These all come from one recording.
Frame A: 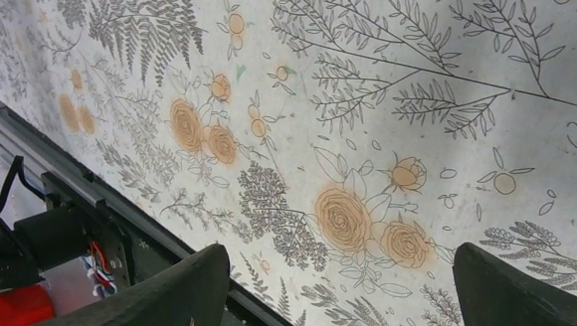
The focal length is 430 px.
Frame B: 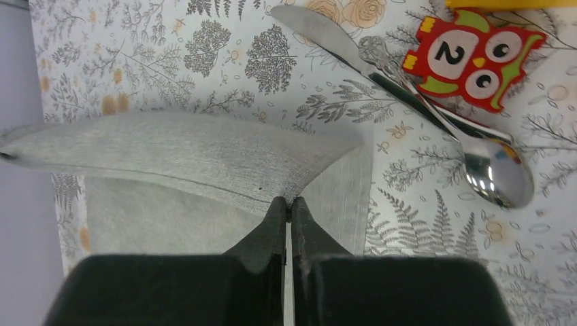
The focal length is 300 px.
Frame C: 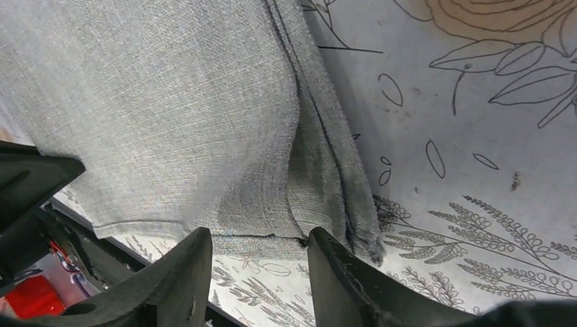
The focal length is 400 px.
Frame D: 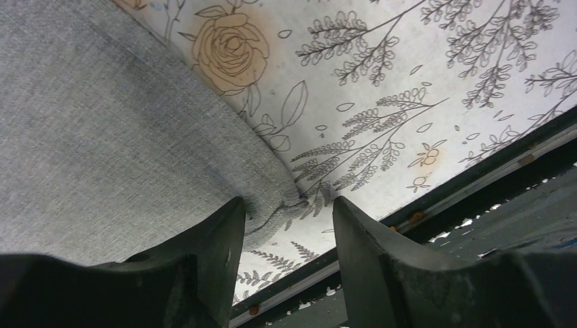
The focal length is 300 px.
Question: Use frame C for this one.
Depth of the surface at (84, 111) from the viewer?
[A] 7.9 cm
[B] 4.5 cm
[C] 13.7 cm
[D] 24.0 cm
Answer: D

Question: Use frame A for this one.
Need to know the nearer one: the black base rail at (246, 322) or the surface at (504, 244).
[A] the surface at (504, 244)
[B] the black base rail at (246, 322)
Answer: A

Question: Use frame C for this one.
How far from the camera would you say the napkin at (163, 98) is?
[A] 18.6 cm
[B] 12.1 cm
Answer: A

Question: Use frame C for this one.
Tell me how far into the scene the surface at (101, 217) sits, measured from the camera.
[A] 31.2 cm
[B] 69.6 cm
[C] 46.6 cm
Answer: A

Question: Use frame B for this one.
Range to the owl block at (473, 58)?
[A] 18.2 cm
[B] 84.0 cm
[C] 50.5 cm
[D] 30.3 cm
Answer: A

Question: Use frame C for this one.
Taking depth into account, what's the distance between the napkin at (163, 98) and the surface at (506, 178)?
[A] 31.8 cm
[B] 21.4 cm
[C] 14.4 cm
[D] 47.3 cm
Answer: C

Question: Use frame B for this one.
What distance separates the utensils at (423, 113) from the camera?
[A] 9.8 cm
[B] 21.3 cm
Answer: B

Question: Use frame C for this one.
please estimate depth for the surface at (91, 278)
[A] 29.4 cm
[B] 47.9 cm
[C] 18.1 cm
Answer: B

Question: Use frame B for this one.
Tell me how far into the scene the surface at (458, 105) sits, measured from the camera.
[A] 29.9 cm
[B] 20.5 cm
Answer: B

